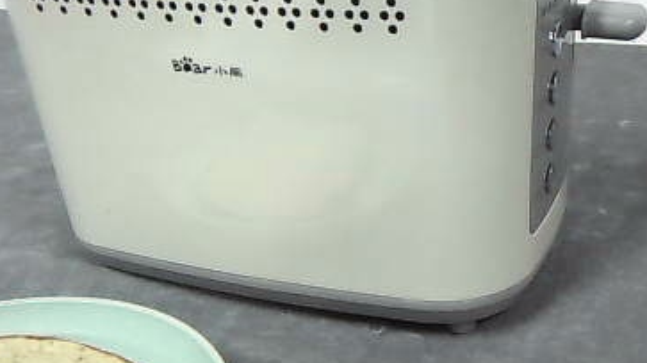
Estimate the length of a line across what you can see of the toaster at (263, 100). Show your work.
Real span ≈ 24.3 cm
Opposite edges: (36, 107), (571, 91)
Span in pixels = √((571 - 36)² + (107 - 91)²) = 535 px
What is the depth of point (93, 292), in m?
0.408
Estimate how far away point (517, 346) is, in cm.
36.0
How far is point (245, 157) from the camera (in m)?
0.340
